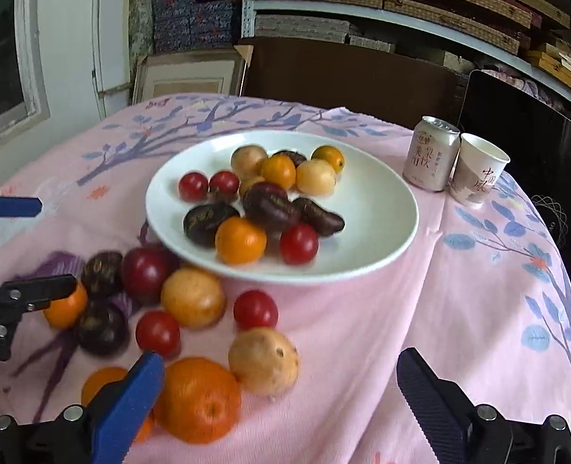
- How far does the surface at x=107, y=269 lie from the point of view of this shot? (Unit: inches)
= 7.5
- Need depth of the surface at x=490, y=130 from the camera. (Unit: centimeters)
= 80.2
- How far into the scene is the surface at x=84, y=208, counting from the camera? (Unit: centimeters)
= 28.2
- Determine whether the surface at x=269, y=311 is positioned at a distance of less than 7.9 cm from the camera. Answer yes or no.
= no
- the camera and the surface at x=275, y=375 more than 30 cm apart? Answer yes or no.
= no
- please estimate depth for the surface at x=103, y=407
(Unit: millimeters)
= 61
